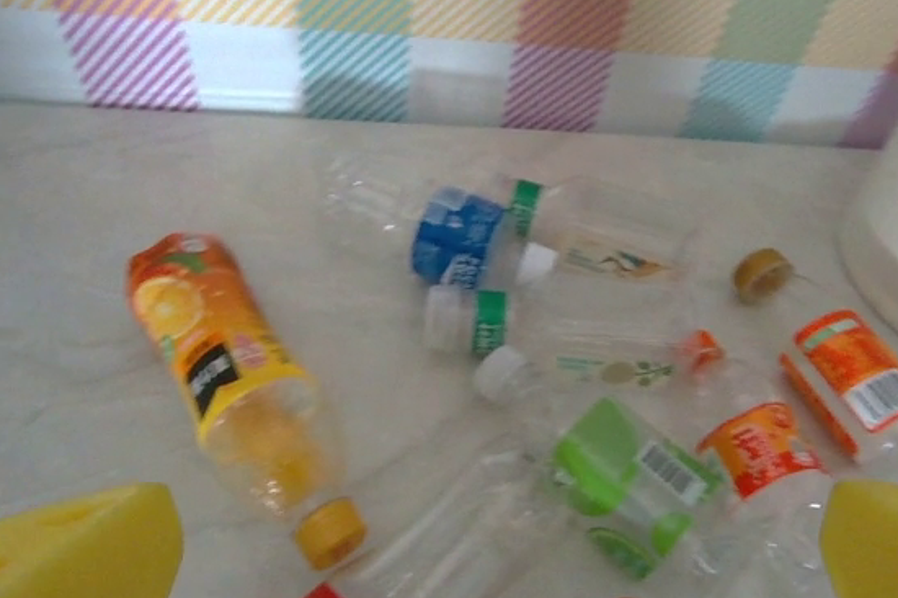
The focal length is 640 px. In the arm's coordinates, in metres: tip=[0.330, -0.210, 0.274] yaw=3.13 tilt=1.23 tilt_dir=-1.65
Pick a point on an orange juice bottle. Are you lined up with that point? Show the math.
Orange juice bottle: pixel (260, 410)
Where the gripper would land if lowered vertically: below the picture
Offset right in the picture: about -0.083 m
Offset up in the picture: about 0.129 m
Picture right, in the arm's axes = (cos(yaw), sin(yaw)) = (cos(3.13), sin(3.13)) = (-1.000, 0.012)
Picture up, in the arm's axes = (-sin(yaw), cos(yaw)) = (-0.012, -1.000)
Move = offset right * picture right + offset up * picture up = -0.083 * (-1.000, 0.012) + 0.129 * (-0.012, -1.000) = (0.081, -0.130) m
New position = tip + move = (0.330, -0.210) + (0.081, -0.130) = (0.411, -0.340) m
Distance to move = sqrt(0.081^2 + (-0.130)^2) = 0.153 m
Lined up (within 0.02 m)? 0.153 >= 0.02, so no
